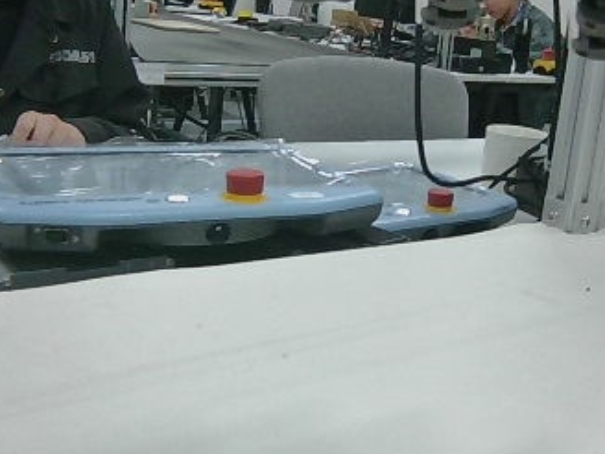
nearer of point (570,78) and point (393,274): point (393,274)
camera depth of point (257,386): 0.40 m
spatial distance point (570,78) to point (393,274): 0.24 m
point (257,386) to point (17,98) dist: 1.00 m
